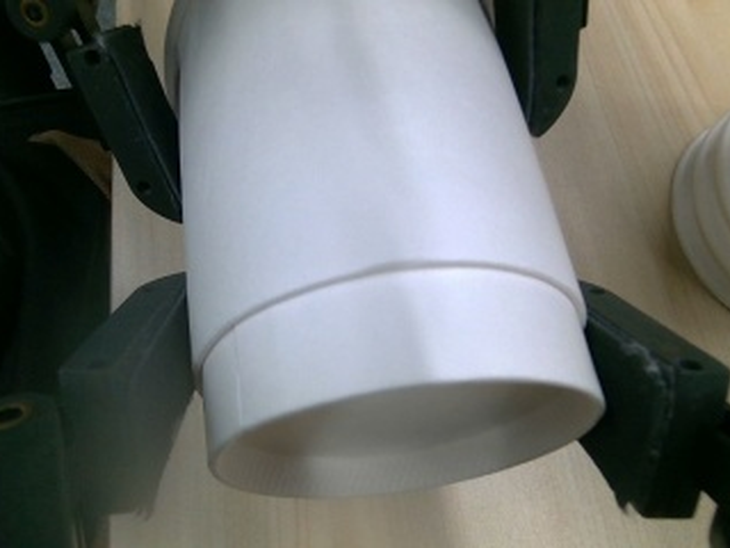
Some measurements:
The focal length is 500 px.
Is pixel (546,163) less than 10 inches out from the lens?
Yes
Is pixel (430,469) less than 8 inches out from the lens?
Yes
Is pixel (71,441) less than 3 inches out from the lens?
Yes
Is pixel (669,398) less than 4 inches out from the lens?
Yes
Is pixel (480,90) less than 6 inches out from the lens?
Yes
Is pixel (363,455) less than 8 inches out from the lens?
Yes
